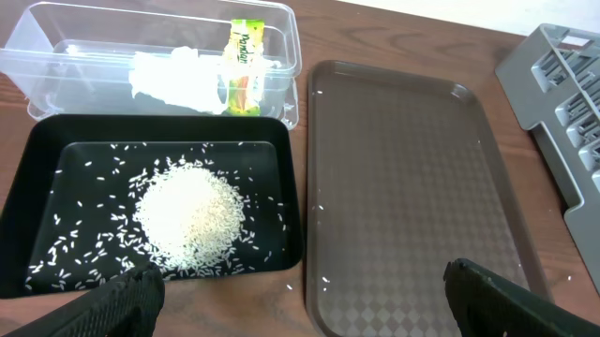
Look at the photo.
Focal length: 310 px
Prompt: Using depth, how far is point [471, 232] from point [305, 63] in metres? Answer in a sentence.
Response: Point [471, 232] and point [305, 63] sit about 0.353m from each other.

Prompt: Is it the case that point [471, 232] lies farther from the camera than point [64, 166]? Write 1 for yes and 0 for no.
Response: 1

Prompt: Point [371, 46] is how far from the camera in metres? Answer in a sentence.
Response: The camera sees point [371, 46] at a depth of 0.557m.

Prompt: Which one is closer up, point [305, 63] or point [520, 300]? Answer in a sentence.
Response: Of the two, point [305, 63] and point [520, 300], the one nearest the camera is point [520, 300].

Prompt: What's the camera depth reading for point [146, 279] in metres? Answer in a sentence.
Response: Point [146, 279] is at a depth of 0.089m.

